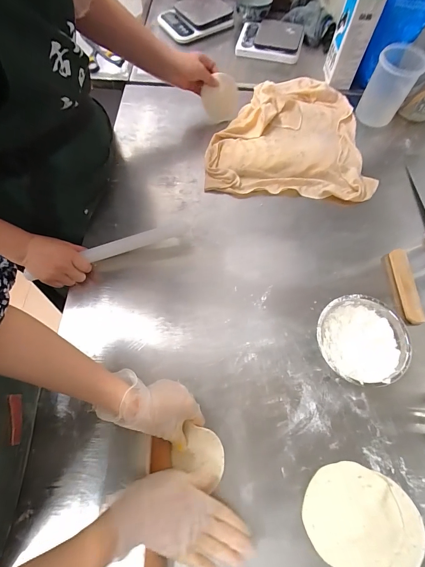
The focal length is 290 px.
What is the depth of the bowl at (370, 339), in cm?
50.1
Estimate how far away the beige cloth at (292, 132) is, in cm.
68.4
